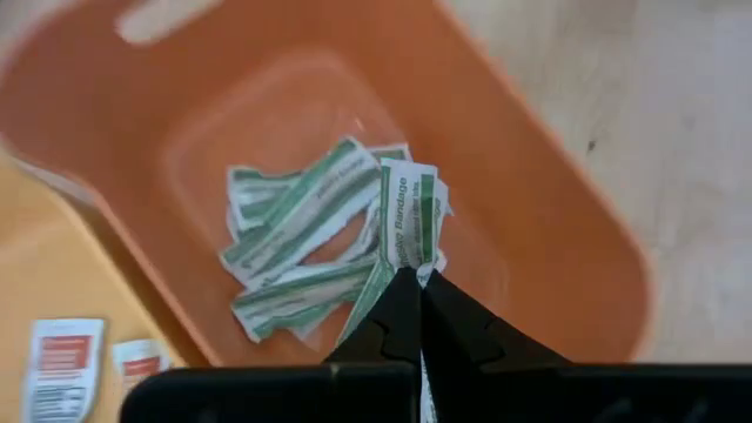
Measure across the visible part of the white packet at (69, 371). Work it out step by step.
Actual size ~ 3.2 cm
Edges: (28, 367), (98, 374)
Size in pixels = sqrt((98 - 28)**2 + (374 - 367)**2) = 70 px
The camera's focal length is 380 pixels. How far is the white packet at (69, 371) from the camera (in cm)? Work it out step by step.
Distance = focal length * actual size / size in pixels = 380 * 3.2 / 70 = 17.4 cm
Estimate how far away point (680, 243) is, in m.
0.195
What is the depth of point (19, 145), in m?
0.120
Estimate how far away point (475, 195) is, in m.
0.175
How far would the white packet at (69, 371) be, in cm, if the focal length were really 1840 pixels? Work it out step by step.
Distance = focal length * actual size / size in pixels = 1840 * 3.2 / 70 = 84.1 cm
